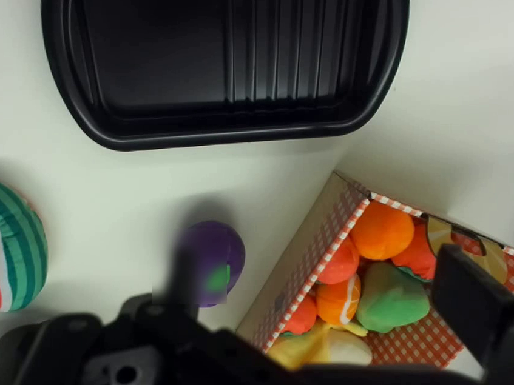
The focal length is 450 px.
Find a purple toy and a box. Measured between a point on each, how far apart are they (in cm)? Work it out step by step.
Purple toy: at (211, 239), depth ≈ 36.5 cm
Box: at (422, 342), depth ≈ 44.4 cm
Gap in the image plane ≈ 23.3 cm
Depth gap = 44.4 − 36.5 = 7.9 cm
Distance = √(gap in the image plane² + depth gap²) = √(23.3² + 7.9²) = 24.6 cm
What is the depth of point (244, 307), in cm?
48.9
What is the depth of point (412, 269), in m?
0.422
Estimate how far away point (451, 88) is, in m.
0.387
